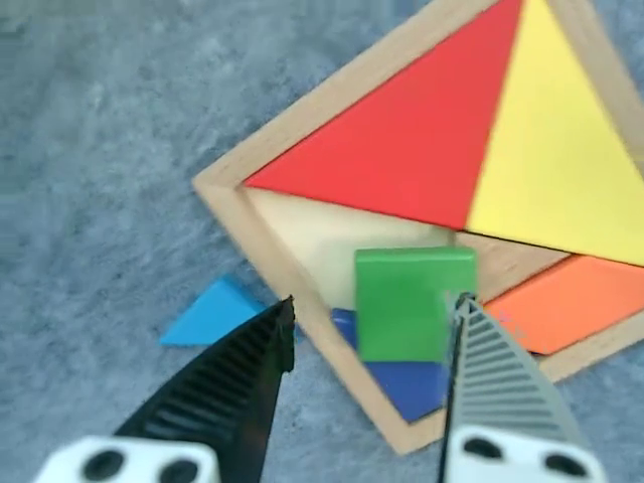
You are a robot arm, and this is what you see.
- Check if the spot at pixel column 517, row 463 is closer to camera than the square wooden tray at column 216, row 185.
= yes
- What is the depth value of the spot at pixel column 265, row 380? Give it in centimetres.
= 10.1
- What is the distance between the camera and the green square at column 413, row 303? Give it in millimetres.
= 139
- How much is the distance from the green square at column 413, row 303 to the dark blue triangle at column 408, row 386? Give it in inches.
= 1.3
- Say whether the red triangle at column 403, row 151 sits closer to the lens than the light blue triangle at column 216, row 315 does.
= yes
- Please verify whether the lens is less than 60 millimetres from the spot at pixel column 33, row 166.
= no
